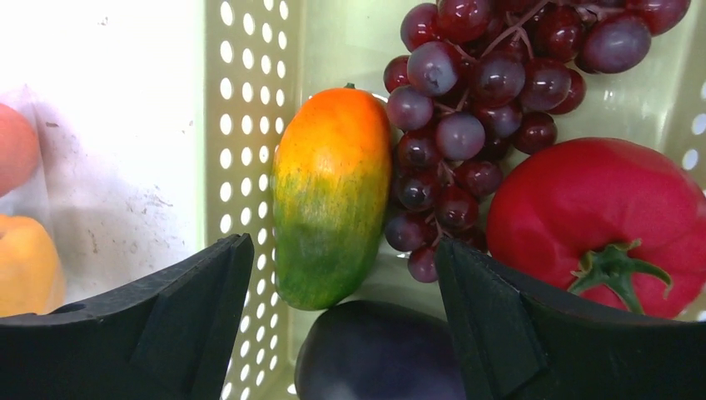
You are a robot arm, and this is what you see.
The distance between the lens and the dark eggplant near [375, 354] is 17 cm.
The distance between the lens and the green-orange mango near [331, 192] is 17 cm.
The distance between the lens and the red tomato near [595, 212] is 13 cm.
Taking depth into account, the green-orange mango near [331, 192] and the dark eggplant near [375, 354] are 8 cm apart.
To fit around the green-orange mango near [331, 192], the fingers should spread 6 cm.
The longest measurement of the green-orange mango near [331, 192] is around 11 cm.
